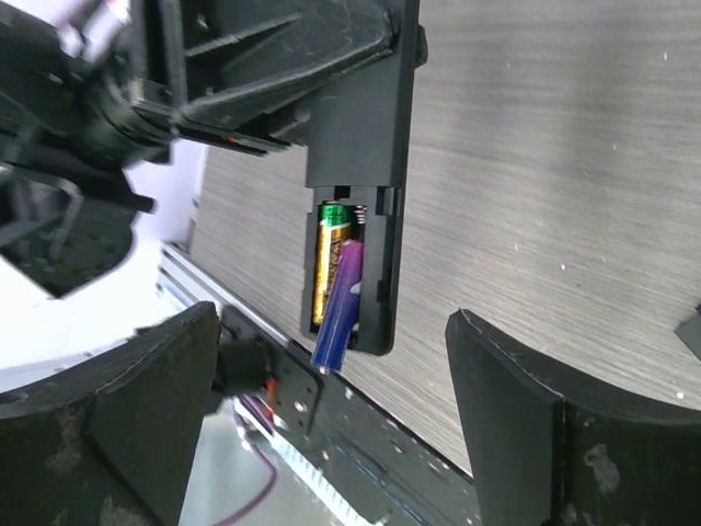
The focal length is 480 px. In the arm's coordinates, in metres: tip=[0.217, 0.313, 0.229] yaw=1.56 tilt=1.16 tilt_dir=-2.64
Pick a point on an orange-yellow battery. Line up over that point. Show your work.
Orange-yellow battery: at (333, 213)
Spot straight below the gripper: (344, 317)
Error right in the picture ≈ -0.008 m
Error up in the picture ≈ 0.035 m
Picture right, in the arm's axes = (cos(yaw), sin(yaw)) = (cos(1.56), sin(1.56)) = (0.011, 1.000)
Picture up, in the arm's axes = (-sin(yaw), cos(yaw)) = (-1.000, 0.011)
Move = error right × picture right + error up × picture up = -0.008 × (0.011, 1.000) + 0.035 × (-1.000, 0.011) = (-0.035, -0.008) m
Target = tip + move = (0.217, 0.313) + (-0.035, -0.008) = (0.182, 0.305) m
Distance to move = √((-0.035)² + (-0.008)²) = 0.036 m
Lined up already (within 0.02 m)? 0.036 ≥ 0.02, so no
